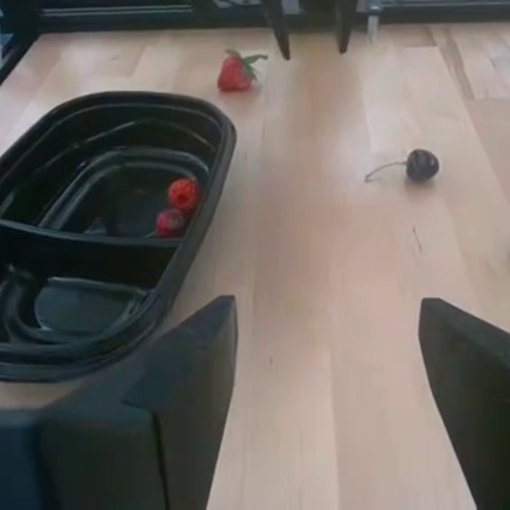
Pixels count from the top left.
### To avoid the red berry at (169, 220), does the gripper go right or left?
Right.

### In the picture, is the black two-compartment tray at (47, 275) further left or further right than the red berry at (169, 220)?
Left.

